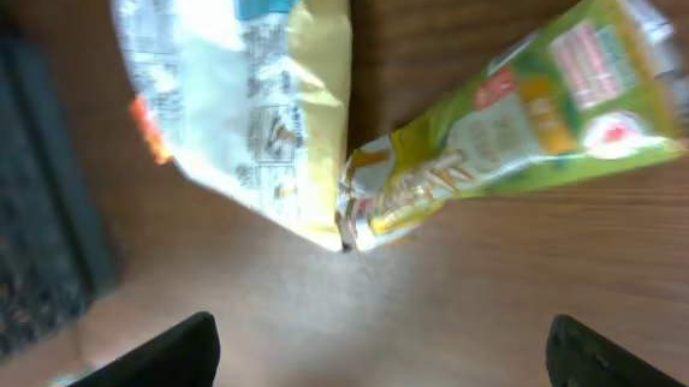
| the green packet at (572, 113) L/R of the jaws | right |
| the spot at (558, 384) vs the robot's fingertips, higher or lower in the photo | lower |
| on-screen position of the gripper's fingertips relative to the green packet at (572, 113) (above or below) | below |
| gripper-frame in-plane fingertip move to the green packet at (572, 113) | 59 mm to the right, 43 mm up |
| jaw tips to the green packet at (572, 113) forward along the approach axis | 47 mm |
